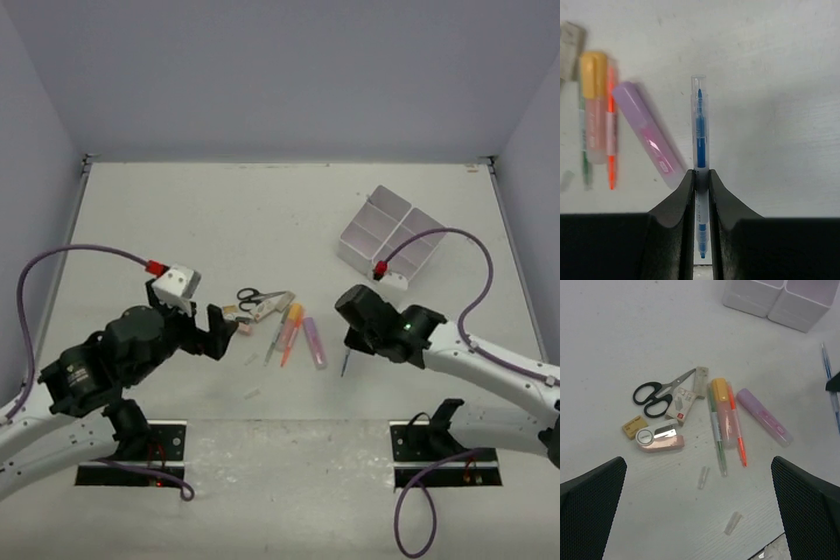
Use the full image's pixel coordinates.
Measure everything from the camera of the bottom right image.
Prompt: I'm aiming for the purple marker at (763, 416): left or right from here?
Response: Should be right.

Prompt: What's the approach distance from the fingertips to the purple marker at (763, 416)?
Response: The purple marker at (763, 416): 8 in.

